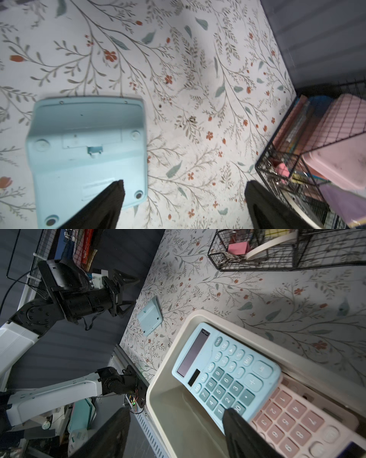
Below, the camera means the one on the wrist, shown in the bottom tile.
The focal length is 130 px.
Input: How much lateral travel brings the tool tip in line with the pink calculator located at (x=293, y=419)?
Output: Right 15.0 centimetres.
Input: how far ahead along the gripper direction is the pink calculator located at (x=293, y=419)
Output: 4.6 centimetres.
